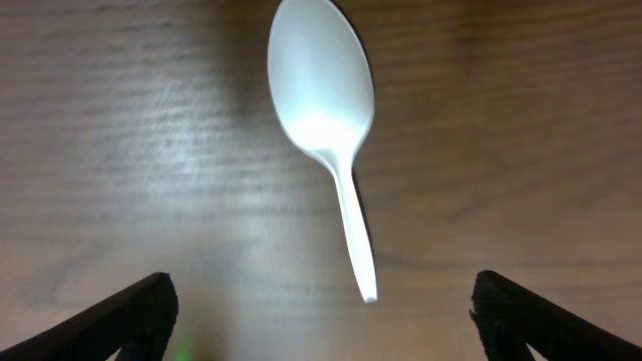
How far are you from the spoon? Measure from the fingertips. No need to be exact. Approximately 7 cm.
